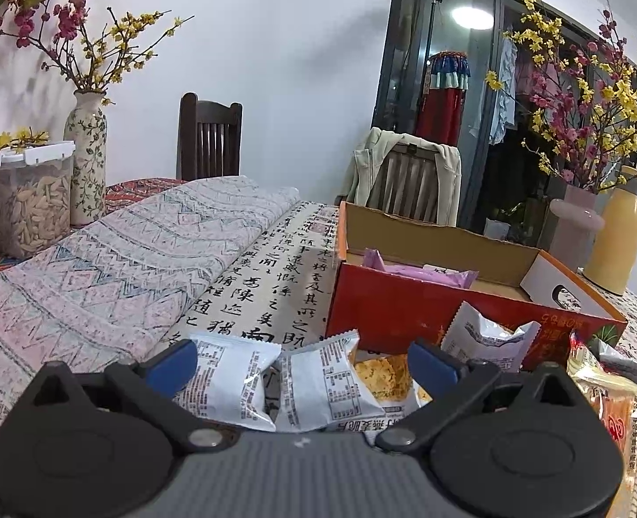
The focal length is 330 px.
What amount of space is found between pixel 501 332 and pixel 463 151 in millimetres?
2231

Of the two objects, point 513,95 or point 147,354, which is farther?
point 513,95

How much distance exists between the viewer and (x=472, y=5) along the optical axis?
1.661 metres

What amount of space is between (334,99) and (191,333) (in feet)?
6.278

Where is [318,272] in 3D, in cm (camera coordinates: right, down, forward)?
(-0.1, 1.6, 39.1)

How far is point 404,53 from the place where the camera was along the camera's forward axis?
180.4cm

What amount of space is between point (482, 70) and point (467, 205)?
3.354 ft

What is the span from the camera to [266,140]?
1794 millimetres

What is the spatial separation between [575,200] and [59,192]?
3.094ft

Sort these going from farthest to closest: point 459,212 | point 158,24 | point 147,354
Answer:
point 459,212 → point 158,24 → point 147,354

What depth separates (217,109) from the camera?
99.5 cm

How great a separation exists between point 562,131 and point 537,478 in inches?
29.43

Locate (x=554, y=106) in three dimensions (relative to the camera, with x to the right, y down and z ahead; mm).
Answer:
(524, -334, 527)

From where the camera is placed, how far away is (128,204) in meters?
0.502

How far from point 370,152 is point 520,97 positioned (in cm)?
215.8

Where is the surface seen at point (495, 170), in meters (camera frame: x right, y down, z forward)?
(1.918, -0.944, 3.102)

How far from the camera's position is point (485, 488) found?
0.137 feet

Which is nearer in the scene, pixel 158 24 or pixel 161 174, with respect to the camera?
pixel 158 24

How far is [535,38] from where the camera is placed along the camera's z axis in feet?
1.660

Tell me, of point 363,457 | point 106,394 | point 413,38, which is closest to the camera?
point 363,457

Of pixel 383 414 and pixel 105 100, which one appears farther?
pixel 105 100

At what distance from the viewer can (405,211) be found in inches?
58.01

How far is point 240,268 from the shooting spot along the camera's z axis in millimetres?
363
